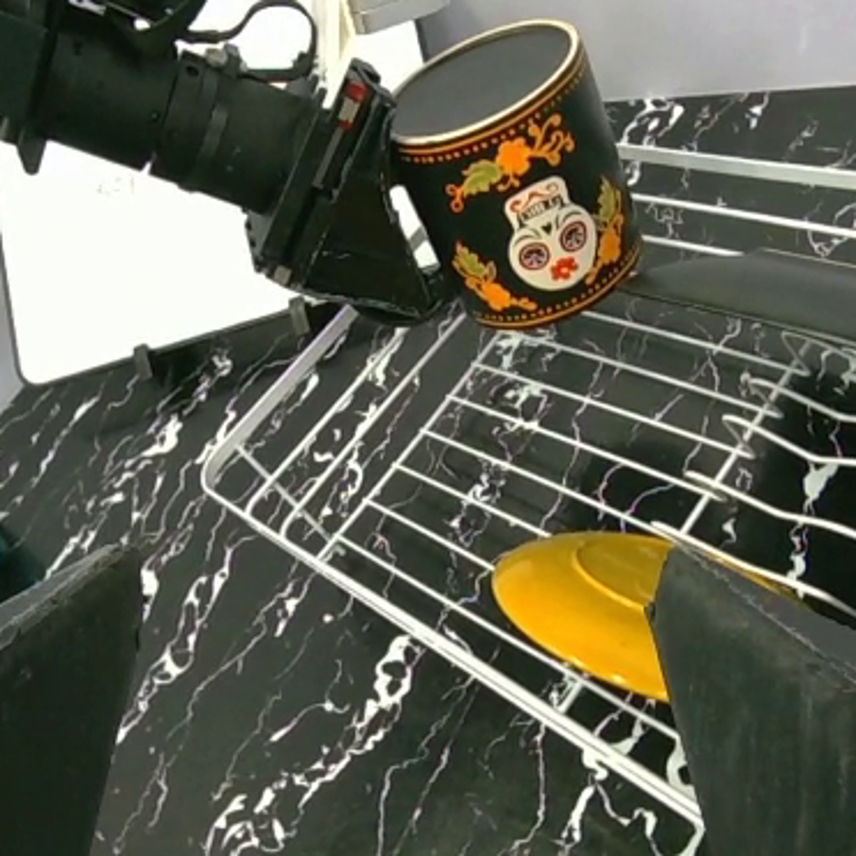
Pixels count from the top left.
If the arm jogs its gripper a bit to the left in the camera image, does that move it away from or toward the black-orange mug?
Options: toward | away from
away from
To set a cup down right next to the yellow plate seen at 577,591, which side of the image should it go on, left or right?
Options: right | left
right
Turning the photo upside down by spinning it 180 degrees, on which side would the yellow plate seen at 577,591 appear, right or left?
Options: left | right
left
